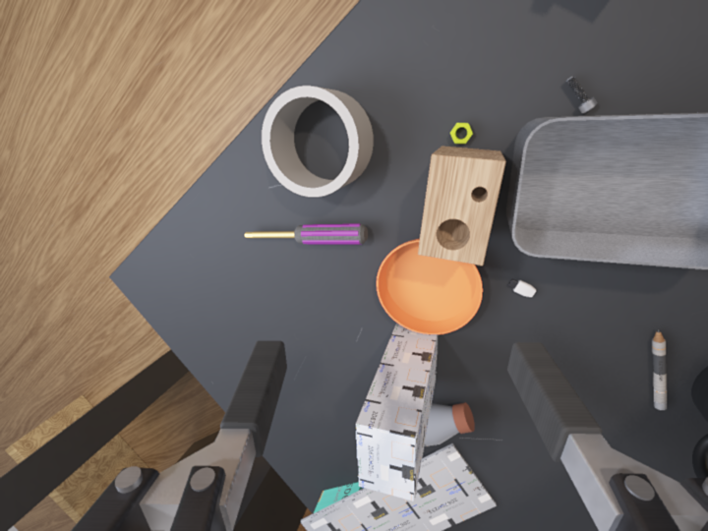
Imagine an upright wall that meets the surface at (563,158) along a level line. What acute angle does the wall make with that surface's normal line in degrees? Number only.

0

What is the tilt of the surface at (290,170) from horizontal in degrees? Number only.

90

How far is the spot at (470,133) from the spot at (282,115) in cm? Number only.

16.6

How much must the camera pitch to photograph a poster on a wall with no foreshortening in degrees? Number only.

61

